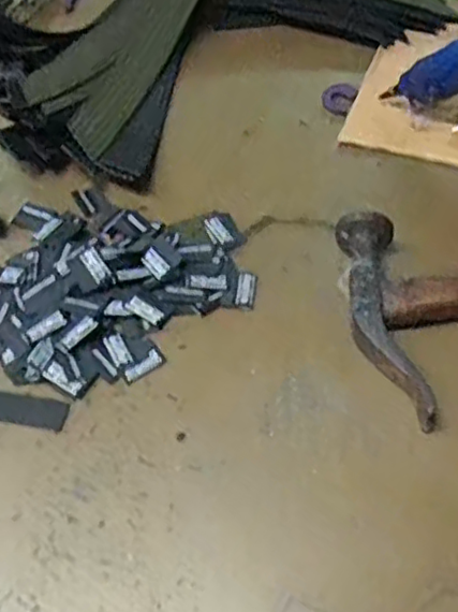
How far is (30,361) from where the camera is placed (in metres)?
0.380

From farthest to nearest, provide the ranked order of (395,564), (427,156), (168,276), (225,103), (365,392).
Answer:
(225,103)
(427,156)
(168,276)
(365,392)
(395,564)

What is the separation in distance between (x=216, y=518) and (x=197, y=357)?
8.7 centimetres

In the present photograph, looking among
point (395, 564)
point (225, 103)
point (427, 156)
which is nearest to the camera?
point (395, 564)

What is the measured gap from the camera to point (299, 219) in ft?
1.429

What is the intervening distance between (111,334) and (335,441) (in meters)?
0.133

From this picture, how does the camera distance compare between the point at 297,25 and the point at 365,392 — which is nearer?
the point at 365,392

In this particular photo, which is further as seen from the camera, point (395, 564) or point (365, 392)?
point (365, 392)

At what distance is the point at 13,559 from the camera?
0.326 m

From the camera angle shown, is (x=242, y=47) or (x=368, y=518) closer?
(x=368, y=518)

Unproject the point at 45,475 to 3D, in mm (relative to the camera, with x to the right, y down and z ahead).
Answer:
(-87, 80, 349)

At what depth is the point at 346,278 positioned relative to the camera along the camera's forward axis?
374 mm

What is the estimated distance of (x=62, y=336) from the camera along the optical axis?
1.262ft

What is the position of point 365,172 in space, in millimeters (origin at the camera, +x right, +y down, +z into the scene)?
(90, -88, 455)

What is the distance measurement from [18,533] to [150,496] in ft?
0.199

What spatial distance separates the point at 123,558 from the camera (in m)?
0.321

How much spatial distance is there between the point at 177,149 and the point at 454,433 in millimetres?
268

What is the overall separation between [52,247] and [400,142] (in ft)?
0.769

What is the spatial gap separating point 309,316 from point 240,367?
0.159ft

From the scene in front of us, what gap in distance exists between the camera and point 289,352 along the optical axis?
376 millimetres

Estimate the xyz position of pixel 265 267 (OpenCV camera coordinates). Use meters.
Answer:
(0.022, -0.023, 0.410)

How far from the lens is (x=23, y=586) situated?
31.9 centimetres

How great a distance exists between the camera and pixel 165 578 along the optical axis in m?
0.314
